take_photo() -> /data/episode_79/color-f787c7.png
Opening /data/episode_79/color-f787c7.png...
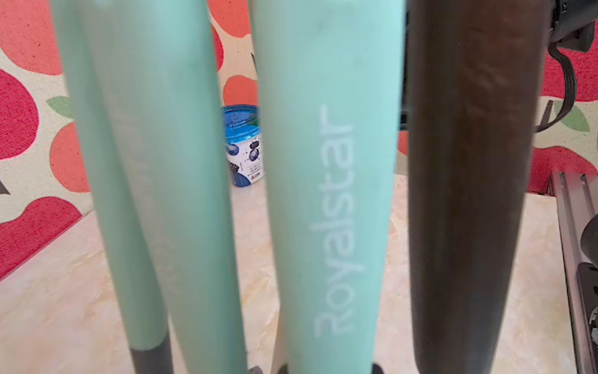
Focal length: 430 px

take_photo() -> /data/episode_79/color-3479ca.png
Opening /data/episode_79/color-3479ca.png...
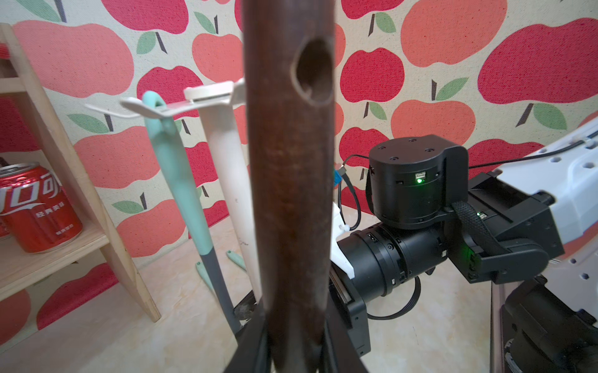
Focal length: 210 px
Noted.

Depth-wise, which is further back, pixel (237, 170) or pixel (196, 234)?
Pixel (196, 234) sits farther back.
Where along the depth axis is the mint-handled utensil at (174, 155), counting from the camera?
Estimated at 12.8 cm.
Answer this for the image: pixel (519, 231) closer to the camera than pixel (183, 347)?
yes
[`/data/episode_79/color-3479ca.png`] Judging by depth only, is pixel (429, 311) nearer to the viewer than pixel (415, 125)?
yes
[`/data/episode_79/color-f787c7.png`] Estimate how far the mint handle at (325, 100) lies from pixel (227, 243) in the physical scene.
approx 3.3 cm
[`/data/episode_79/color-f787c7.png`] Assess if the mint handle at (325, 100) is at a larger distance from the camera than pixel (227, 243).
no
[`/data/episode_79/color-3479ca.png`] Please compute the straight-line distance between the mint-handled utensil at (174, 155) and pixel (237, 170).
approx 4.0 cm
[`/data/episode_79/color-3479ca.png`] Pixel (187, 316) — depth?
Maybe 43.5 cm.
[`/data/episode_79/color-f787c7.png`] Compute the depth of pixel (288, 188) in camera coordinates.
It's about 6.1 cm away.
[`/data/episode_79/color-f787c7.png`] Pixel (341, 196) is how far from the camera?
Estimated at 6.0 cm.
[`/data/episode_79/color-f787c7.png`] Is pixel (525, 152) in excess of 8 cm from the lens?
no
